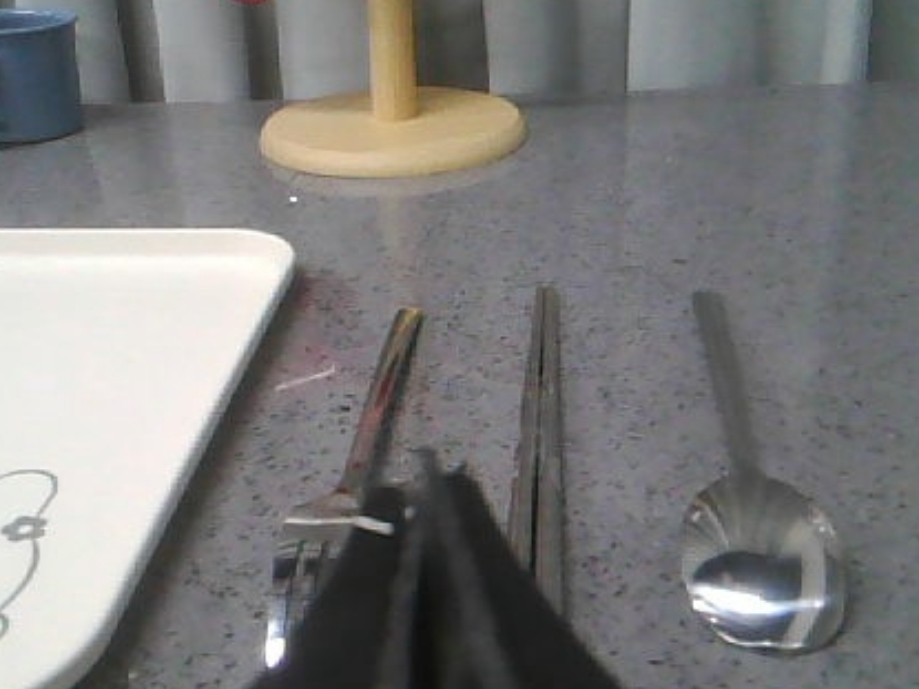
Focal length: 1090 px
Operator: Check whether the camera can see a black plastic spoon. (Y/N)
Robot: N
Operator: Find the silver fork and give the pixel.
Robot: (370,430)
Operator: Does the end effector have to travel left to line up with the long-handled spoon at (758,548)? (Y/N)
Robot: N
